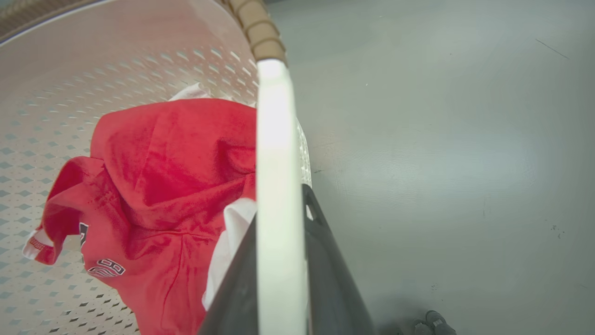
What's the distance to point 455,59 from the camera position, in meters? Close to 0.307 m.
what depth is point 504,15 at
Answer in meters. Roughly 0.308 m from the viewpoint.
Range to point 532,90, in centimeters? Depth: 27.8 cm.
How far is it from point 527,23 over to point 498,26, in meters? ~0.038 m
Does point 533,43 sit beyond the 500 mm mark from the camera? No.
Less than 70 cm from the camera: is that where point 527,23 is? Yes.
